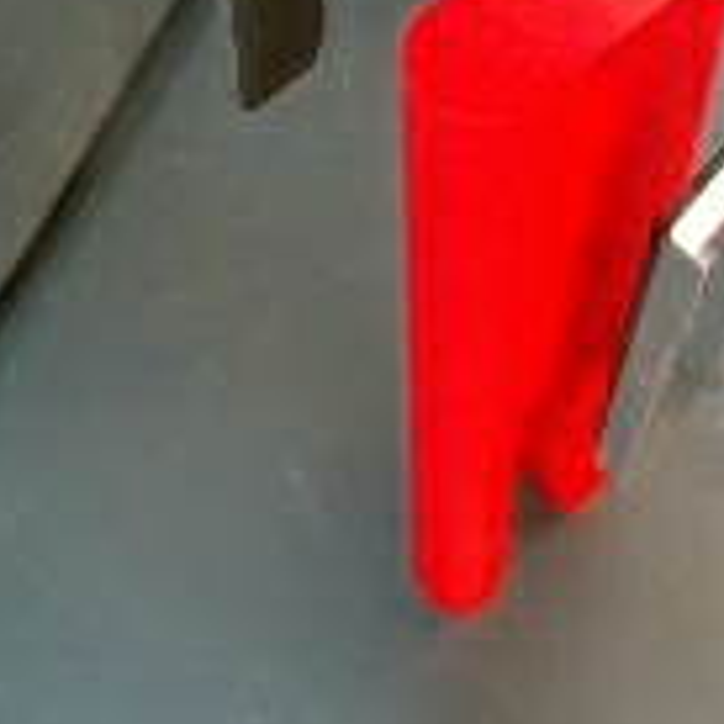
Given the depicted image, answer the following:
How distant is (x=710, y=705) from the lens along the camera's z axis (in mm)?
162

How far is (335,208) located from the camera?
234mm

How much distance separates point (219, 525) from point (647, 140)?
11.4cm

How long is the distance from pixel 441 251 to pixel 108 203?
156mm

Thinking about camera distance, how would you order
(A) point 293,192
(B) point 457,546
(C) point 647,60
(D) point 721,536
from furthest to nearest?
(A) point 293,192 > (D) point 721,536 > (B) point 457,546 > (C) point 647,60

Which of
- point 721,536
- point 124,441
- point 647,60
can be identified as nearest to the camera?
point 647,60

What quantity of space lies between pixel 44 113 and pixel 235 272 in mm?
64

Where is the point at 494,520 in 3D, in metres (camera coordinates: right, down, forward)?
(0.025, 0.022, 0.155)

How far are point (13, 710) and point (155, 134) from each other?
0.134 metres

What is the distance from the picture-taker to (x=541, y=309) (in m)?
0.124

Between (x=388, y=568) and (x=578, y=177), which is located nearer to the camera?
(x=578, y=177)

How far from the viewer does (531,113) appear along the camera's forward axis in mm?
97

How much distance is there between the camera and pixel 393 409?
0.200 m

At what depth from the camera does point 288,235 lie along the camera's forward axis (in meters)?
0.230

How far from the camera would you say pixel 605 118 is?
10.8cm

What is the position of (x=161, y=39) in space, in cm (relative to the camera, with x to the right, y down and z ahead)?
(-6.6, -7.9, 27.4)

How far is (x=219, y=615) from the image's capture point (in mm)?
178

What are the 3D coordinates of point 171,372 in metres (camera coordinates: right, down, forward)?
(-0.048, 0.002, 0.210)

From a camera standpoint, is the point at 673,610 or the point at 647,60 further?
the point at 673,610

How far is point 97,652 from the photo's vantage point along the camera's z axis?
0.578 ft

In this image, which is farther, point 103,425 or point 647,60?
point 103,425

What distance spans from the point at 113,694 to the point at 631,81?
134mm

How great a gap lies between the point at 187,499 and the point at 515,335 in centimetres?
9.8
